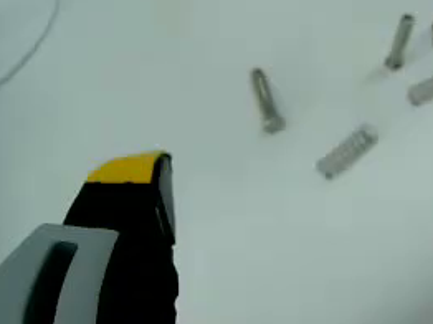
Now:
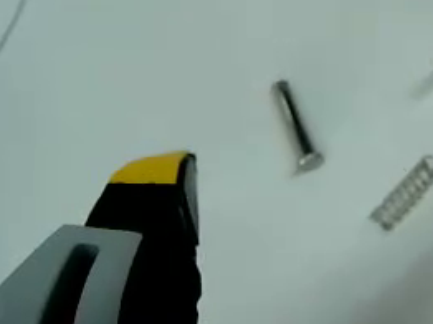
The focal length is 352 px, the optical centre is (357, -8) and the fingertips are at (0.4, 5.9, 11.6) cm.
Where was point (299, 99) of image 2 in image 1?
[270, 81]
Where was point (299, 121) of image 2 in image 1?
[270, 96]
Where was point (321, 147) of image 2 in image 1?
[284, 115]
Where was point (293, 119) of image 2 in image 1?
[266, 94]
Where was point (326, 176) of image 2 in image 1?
[287, 136]
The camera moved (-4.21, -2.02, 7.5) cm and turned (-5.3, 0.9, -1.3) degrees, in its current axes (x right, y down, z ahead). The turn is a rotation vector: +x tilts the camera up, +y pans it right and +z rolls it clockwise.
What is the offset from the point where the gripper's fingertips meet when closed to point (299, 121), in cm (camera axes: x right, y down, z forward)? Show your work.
Same point in image 1: (270, 96)
Lens distortion: small
Corrected for the turn = (270, 96) rotated by (5.3, -0.9, 1.3) degrees = (264, 60)
Shift in y = 60 - 121 = -61 px
Pixels from centre = 60 - (-8) = 68 px
Depth = (focal length × move down - pixels from centre × move ahead) / shift = (352 × (-2.02) - 68 × 7.5) / (-61) = (-711.04 - 510) / (-61) = -1221.04 / (-61) = 20.0 cm
Right of the camera ≈ -3.5 cm
Down from the camera ≈ 7.8 cm
From the fingertips = (right, down, depth) - fingertips = (-3.5, 7.8, 20.0) - (0.4, 5.9, 11.6) = (-3.9, 1.9, 8.4) cm
Would the fingertips close on that exact spot? no
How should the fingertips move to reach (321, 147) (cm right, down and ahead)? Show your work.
Same point in image 1: (284, 115)
Lens distortion: significant, but it mostly cancels in the depth
Corrected for the turn = (284, 115) rotated by (5.3, -0.9, 1.3) degrees = (278, 78)
Shift in y = 78 - 147 = -69 px
Pixels from centre = 78 - (-8) = 86 px
Depth = (focal length × move down - pixels from centre × move ahead) / shift = (352 × (-2.02) - 86 × 7.5) / (-69) = (-711.04 - 645) / (-69) = -1356.04 / (-69) = 19.7 cm
Right of the camera ≈ -2.2 cm
Down from the camera ≈ 9.4 cm
From the fingertips = (right, down, depth) - fingertips = (-2.2, 9.4, 19.7) - (0.4, 5.9, 11.6) = (-2.6, 3.5, 8.1) cm
Would the fingertips close on that exact spot? no
